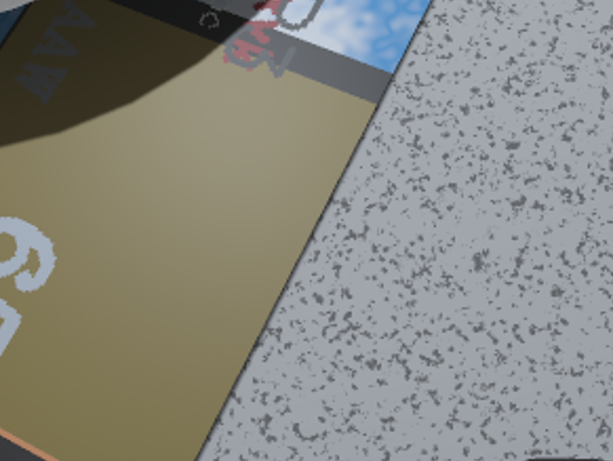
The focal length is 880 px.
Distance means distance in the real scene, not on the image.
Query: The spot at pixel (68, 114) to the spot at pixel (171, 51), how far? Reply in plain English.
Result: A straight line from the spot at pixel (68, 114) to the spot at pixel (171, 51) would be 0.9 in long.
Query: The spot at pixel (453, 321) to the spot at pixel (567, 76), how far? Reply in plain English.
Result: A straight line from the spot at pixel (453, 321) to the spot at pixel (567, 76) would be 1.9 in long.
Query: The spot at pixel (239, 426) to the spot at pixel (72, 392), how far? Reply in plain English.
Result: A straight line from the spot at pixel (239, 426) to the spot at pixel (72, 392) would be 1.1 in long.
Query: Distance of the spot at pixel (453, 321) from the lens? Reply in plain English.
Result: The estimated depth of the spot at pixel (453, 321) from the camera is 5.5 in.
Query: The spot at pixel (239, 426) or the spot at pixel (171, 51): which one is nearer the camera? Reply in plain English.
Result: Of the spot at pixel (239, 426) and the spot at pixel (171, 51), the one in front from the camera's view is the spot at pixel (239, 426).
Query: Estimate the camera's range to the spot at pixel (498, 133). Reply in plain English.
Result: The camera depth at the spot at pixel (498, 133) is 5.9 in.
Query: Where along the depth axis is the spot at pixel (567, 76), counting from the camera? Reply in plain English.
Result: The camera sees the spot at pixel (567, 76) at a depth of 6.0 in.
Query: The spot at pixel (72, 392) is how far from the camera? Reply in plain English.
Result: From where the picture was taken, the spot at pixel (72, 392) is about 5.4 in away.
